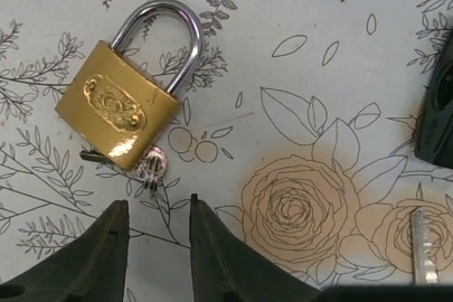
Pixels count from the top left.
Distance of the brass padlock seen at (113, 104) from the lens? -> 15.2 centimeters
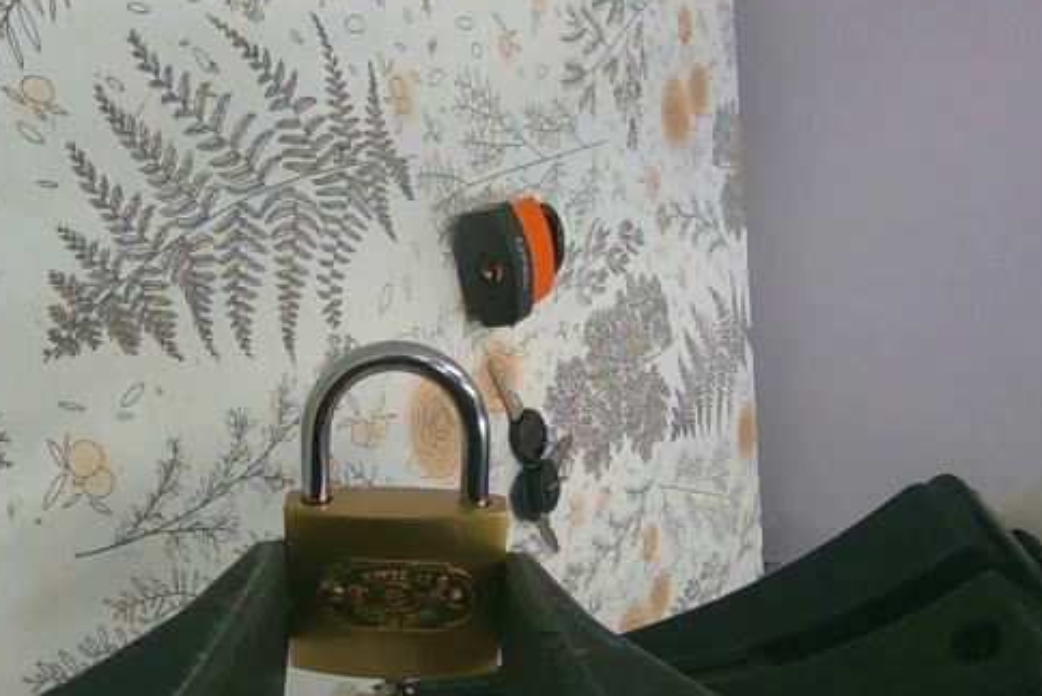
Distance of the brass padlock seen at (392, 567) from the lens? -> 13.6 centimeters
